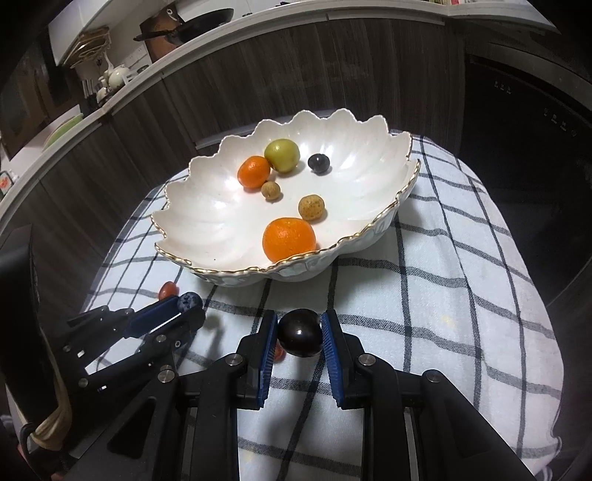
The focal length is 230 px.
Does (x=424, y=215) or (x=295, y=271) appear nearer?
(x=295, y=271)

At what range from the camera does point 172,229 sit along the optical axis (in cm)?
20.9

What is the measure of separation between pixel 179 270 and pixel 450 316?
10.72 inches

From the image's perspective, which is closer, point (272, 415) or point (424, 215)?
point (272, 415)

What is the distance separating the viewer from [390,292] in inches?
6.49

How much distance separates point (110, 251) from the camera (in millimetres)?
305

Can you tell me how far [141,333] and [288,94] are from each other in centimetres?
72.8

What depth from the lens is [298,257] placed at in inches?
4.75

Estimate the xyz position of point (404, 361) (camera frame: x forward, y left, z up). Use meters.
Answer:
(0.129, -0.070, -0.071)

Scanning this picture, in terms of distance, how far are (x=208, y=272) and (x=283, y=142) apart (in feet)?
0.698

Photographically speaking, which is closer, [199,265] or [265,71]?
[199,265]

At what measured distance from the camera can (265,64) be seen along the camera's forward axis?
0.503 meters

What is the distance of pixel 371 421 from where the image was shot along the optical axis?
4.8 cm

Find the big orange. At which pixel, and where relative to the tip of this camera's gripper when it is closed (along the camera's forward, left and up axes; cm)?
[289,239], offset (4.3, 0.8, 4.9)

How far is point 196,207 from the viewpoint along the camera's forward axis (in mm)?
264

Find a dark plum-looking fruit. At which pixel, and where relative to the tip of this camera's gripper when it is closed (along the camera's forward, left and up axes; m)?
(300, 337), offset (-0.017, 0.001, -0.006)

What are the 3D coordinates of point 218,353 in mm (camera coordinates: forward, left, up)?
(168, 66, -81)

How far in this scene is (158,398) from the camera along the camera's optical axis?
1.98 inches

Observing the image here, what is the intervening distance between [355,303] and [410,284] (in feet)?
0.153
